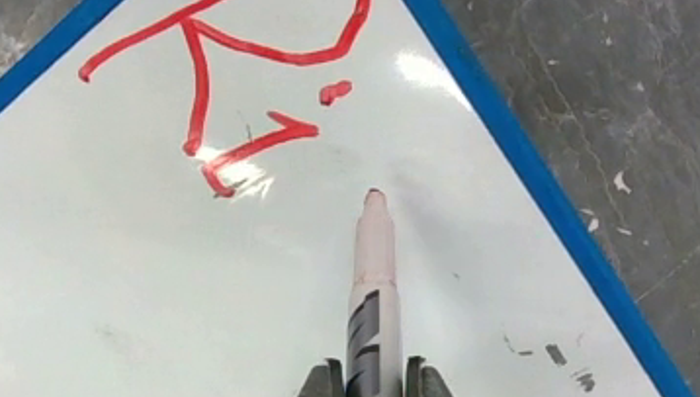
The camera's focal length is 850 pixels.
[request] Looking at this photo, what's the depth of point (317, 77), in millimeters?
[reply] roughly 195 mm
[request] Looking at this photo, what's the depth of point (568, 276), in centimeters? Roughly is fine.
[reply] roughly 19 cm
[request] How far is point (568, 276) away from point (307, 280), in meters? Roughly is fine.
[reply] roughly 0.06 m
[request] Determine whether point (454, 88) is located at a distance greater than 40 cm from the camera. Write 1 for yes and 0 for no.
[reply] 0
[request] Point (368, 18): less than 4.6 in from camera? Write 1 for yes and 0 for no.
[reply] 0
